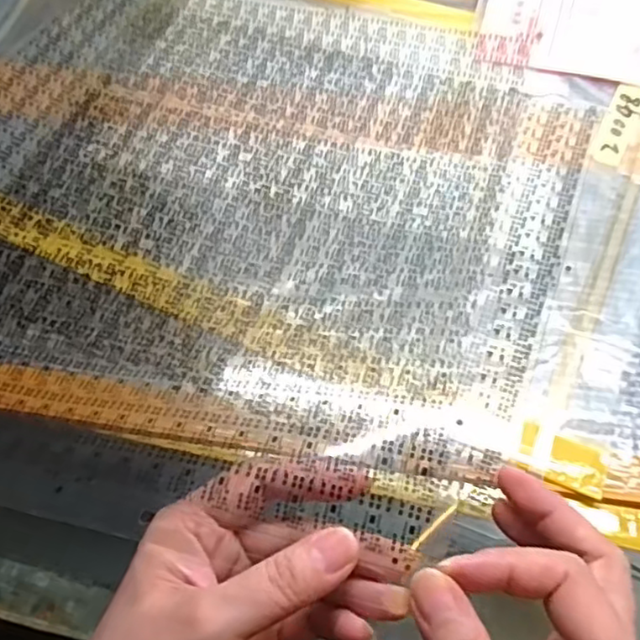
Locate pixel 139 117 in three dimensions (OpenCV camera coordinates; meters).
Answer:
(-0.126, -0.141, 0.439)

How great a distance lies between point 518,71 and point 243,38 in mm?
207

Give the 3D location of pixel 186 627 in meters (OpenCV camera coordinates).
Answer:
(-0.044, 0.101, 0.202)

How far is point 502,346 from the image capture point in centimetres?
34.0

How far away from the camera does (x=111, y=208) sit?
39.0 cm

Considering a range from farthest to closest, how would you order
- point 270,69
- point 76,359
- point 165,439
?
1. point 270,69
2. point 76,359
3. point 165,439

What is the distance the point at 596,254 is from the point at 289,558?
263 millimetres

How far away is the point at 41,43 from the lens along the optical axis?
0.485m

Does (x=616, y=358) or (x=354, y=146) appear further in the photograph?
(x=354, y=146)

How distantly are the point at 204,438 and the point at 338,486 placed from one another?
61 millimetres

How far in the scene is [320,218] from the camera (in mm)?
386

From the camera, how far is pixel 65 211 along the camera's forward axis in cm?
38.9

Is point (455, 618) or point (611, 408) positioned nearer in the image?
point (455, 618)

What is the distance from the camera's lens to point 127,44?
48.7cm

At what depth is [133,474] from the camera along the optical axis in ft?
0.836

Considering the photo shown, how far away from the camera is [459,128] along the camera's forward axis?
0.440 metres

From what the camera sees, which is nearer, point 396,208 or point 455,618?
point 455,618

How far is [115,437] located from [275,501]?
0.081 metres

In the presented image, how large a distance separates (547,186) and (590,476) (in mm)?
192

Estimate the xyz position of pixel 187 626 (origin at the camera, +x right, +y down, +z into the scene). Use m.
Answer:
(-0.044, 0.101, 0.203)

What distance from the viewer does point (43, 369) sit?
31.7cm

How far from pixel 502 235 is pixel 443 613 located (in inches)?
9.29

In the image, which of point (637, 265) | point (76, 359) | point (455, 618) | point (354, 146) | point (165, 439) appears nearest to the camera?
point (455, 618)
